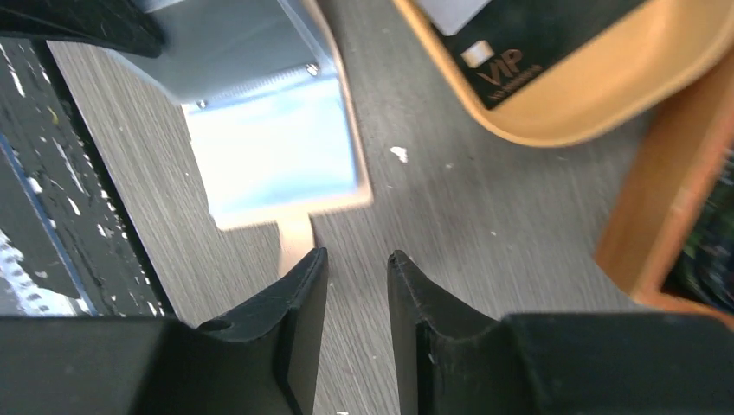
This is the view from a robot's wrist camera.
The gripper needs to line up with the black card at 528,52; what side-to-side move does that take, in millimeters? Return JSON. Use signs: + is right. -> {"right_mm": 81}
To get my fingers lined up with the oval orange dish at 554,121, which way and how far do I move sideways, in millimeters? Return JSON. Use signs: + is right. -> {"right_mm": 95}
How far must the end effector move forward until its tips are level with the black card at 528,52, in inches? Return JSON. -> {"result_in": 3.4}
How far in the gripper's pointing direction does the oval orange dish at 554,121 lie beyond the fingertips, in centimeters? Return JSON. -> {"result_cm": 6.5}
